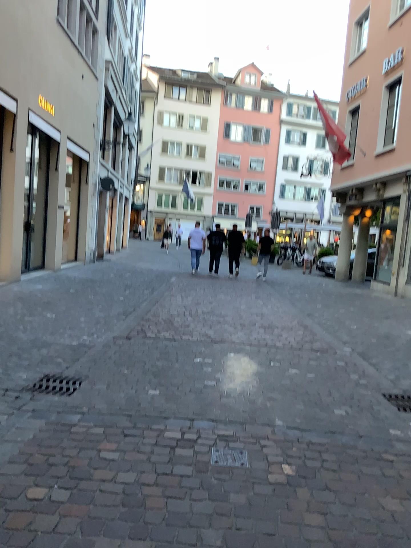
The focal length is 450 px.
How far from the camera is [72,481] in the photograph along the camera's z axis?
89.8 inches

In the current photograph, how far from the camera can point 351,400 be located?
3.87 m

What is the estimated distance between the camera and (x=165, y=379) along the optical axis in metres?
4.03

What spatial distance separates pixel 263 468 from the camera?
254 centimetres

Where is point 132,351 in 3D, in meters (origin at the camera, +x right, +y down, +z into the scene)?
(-0.77, 0.88, 4.83)

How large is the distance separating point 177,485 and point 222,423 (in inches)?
34.4

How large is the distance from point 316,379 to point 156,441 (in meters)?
2.05

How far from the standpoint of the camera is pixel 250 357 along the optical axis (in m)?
4.80

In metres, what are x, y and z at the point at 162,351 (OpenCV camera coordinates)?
(-0.45, 0.89, 4.86)

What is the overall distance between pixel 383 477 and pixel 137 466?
1.38 meters

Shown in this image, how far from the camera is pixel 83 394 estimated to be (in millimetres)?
3605

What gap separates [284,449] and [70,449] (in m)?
1.29

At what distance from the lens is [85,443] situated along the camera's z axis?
273 centimetres

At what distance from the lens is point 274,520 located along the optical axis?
2.05m

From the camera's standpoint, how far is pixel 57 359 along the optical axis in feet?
14.6

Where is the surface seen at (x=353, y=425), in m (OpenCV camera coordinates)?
(1.08, 1.15, 3.31)
